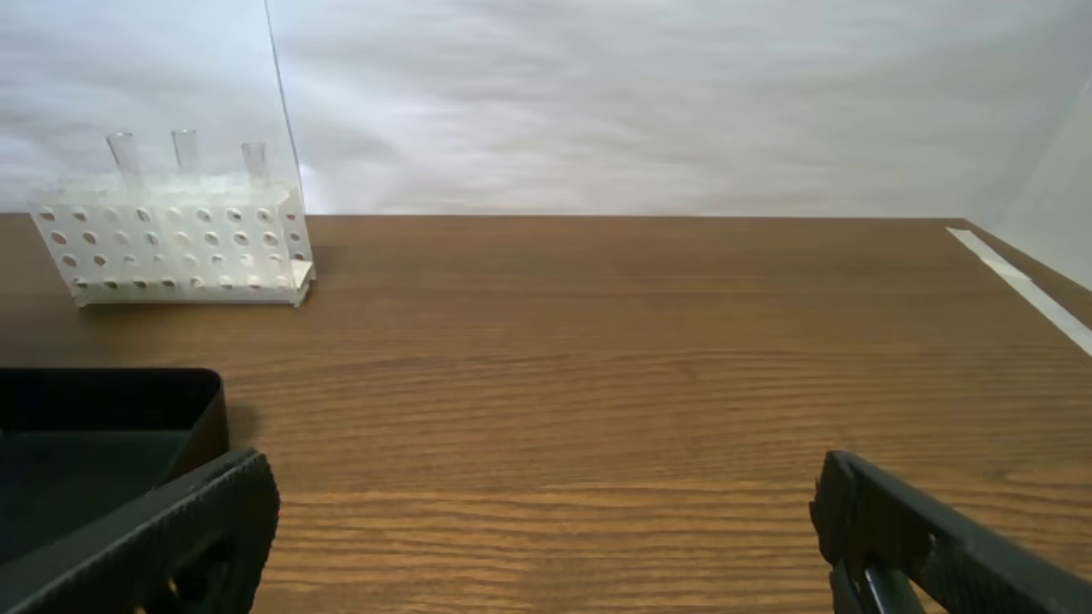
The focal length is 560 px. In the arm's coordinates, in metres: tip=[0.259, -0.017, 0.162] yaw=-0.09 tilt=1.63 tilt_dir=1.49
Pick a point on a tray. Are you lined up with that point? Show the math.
Tray: at (103, 425)
Spot straight below the gripper: below the picture
Offset right in the picture ≈ -0.269 m
Offset up in the picture ≈ 0.158 m
Picture right, in the arm's axes = (cos(yaw), sin(yaw)) = (cos(-0.09), sin(-0.09)) = (0.996, -0.090)
Picture up, in the arm's axes = (-sin(yaw), cos(yaw)) = (0.090, 0.996)
Move = offset right · picture right + offset up · picture up = -0.269 · (0.996, -0.090) + 0.158 · (0.090, 0.996) = (-0.254, 0.182) m
Goal = tip + move = (0.259, -0.017) + (-0.254, 0.182) = (0.005, 0.165) m
Distance to move = √((-0.254)² + 0.182²) = 0.312 m
Lined up (within 0.02 m)? 0.312 ≥ 0.02, so no
